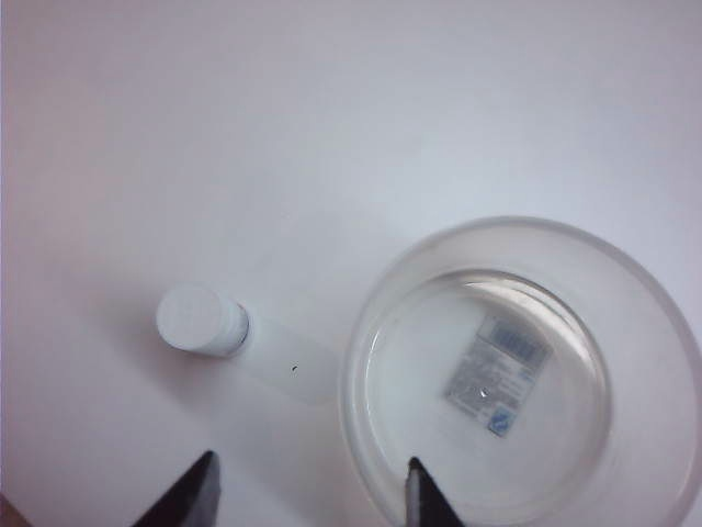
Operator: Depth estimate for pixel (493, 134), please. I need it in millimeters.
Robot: 314 mm.
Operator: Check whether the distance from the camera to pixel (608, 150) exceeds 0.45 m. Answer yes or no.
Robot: No.
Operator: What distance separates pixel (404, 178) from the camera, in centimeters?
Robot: 31.0 cm.
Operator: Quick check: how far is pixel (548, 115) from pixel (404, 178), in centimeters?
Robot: 10.0 cm.
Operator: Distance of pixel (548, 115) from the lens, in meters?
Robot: 0.315 m.
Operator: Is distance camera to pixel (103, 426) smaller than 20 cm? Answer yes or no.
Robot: No.
